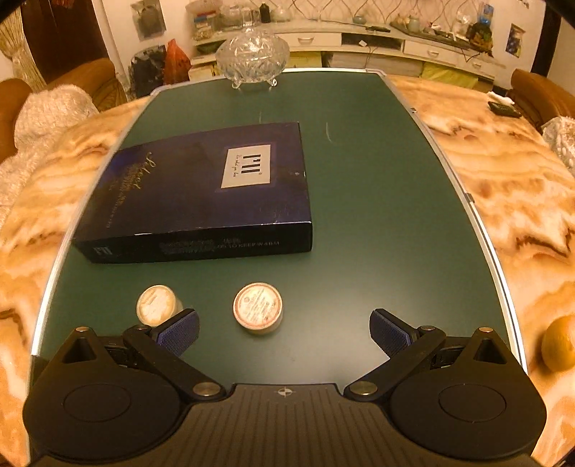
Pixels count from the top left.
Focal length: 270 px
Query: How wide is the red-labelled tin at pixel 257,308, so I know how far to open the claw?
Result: approximately 1.6 inches
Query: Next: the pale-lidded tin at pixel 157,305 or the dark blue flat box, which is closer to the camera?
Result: the pale-lidded tin
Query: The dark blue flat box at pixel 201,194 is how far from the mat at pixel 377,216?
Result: approximately 7.4 inches
